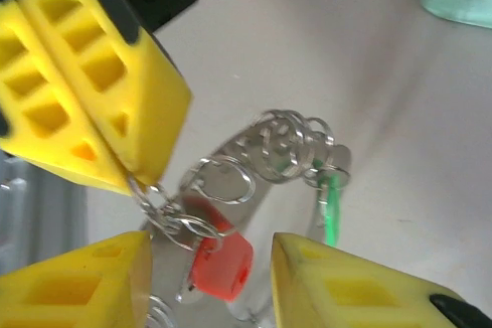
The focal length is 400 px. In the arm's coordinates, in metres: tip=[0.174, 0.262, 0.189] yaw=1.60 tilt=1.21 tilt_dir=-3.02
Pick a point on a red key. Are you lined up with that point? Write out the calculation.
Red key: pixel (220, 262)
Where the gripper would land if lowered vertically: (240, 300)
Offset right in the picture ~ -0.003 m
Offset up in the picture ~ 0.007 m
Picture right, in the arm's axes = (cos(yaw), sin(yaw)) = (cos(1.60), sin(1.60)) = (-0.029, 1.000)
Picture up, in the arm's axes = (-sin(yaw), cos(yaw)) = (-1.000, -0.029)
Move = offset right * picture right + offset up * picture up = -0.003 * (-0.029, 1.000) + 0.007 * (-1.000, -0.029) = (-0.007, -0.003) m
Target = tip + move = (0.174, 0.262) + (-0.007, -0.003) = (0.167, 0.259) m
Distance to move = sqrt((-0.007)**2 + (-0.003)**2) = 0.008 m
Lined up (within 0.02 m)? 0.008 < 0.02, so yes
